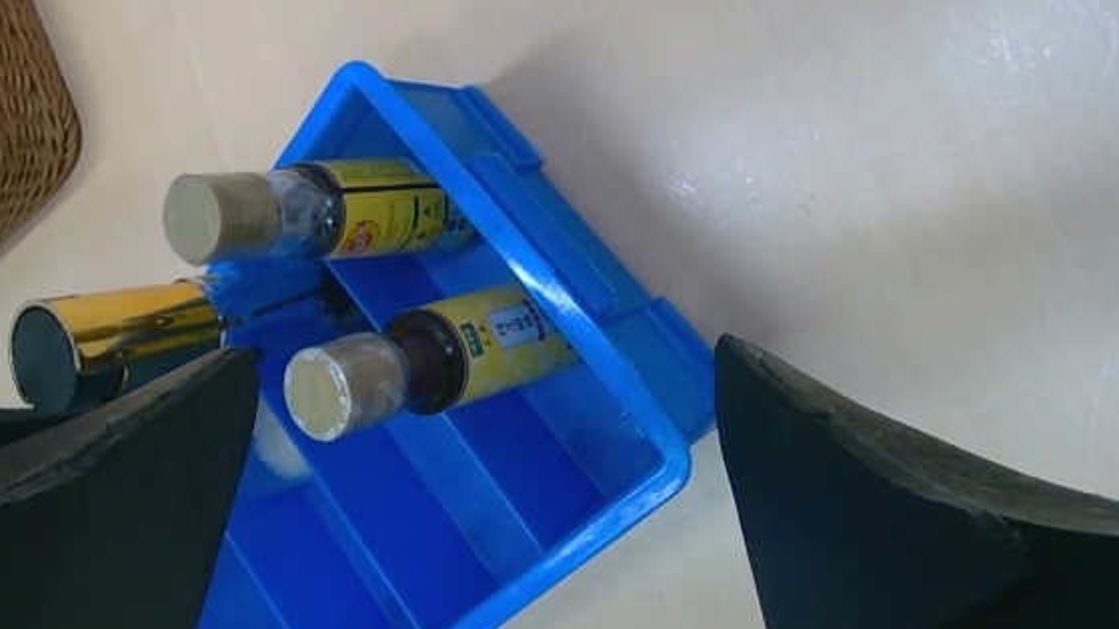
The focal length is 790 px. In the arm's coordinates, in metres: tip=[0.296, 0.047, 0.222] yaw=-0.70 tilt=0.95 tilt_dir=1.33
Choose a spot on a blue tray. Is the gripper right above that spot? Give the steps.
Blue tray: pixel (429, 523)
Going straight down, the gripper lands at: (760, 278)
Error right in the picture ≈ -0.158 m
Error up in the picture ≈ -0.126 m
Picture right, in the arm's axes = (cos(yaw), sin(yaw)) = (cos(-0.70), sin(-0.70)) = (0.765, -0.644)
Picture up, in the arm's axes = (-sin(yaw), cos(yaw)) = (0.644, 0.765)
Move = error right × picture right + error up × picture up = -0.158 × (0.765, -0.644) + (-0.126) × (0.644, 0.765) = (-0.202, 0.005) m
New position = tip + move = (0.296, 0.047) + (-0.202, 0.005) = (0.094, 0.052) m
Length of the move = √((-0.202)² + 0.005²) = 0.202 m
Lined up (within 0.02 m)? 0.202 ≥ 0.02, so no
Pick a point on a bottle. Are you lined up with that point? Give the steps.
Bottle: pixel (447, 353)
Going straight down, the gripper lands at: (760, 278)
Error right in the picture ≈ -0.074 m
Error up in the picture ≈ -0.019 m
Picture right, in the arm's axes = (cos(yaw), sin(yaw)) = (cos(-0.70), sin(-0.70)) = (0.765, -0.644)
Picture up, in the arm's axes = (-sin(yaw), cos(yaw)) = (0.644, 0.765)
Move = error right × picture right + error up × picture up = -0.074 × (0.765, -0.644) + (-0.019) × (0.644, 0.765) = (-0.069, 0.033) m
New position = tip + move = (0.296, 0.047) + (-0.069, 0.033) = (0.227, 0.080) m
Length of the move = √((-0.069)² + 0.033²) = 0.076 m
Lined up (within 0.02 m)? 0.076 ≥ 0.02, so no
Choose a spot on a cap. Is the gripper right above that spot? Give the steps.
Cap: pixel (349, 383)
Going straight down, the gripper lands at: (760, 278)
Error right in the picture ≈ -0.073 m
Error up in the picture ≈ -0.020 m
Picture right, in the arm's axes = (cos(yaw), sin(yaw)) = (cos(-0.70), sin(-0.70)) = (0.765, -0.644)
Picture up, in the arm's axes = (-sin(yaw), cos(yaw)) = (0.644, 0.765)
Move = error right × picture right + error up × picture up = -0.073 × (0.765, -0.644) + (-0.020) × (0.644, 0.765) = (-0.069, 0.032) m
New position = tip + move = (0.296, 0.047) + (-0.069, 0.032) = (0.227, 0.079) m
Length of the move = √((-0.069)² + 0.032²) = 0.076 m
Lined up (within 0.02 m)? 0.076 ≥ 0.02, so no
